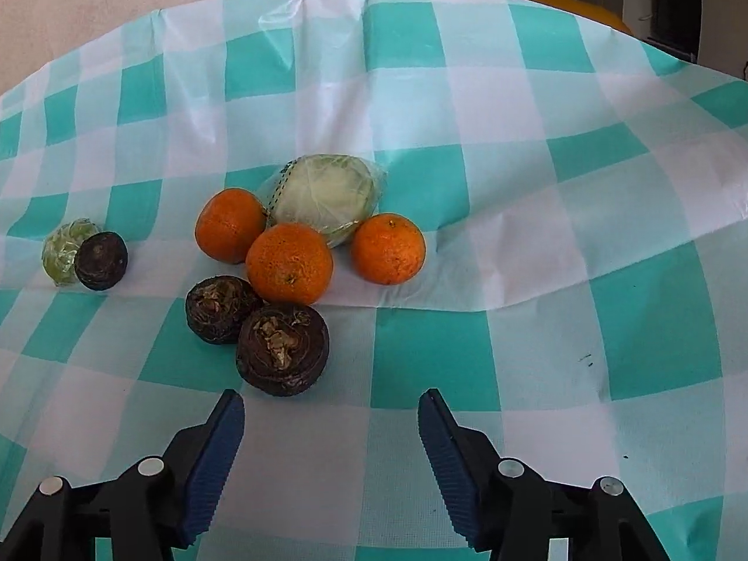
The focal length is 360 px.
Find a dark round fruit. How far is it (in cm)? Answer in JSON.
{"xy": [285, 338], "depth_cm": 14.1}
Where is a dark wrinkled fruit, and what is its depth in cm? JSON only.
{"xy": [100, 265], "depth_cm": 19.7}
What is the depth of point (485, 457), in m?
0.074
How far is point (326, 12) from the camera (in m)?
0.196
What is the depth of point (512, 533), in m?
0.048
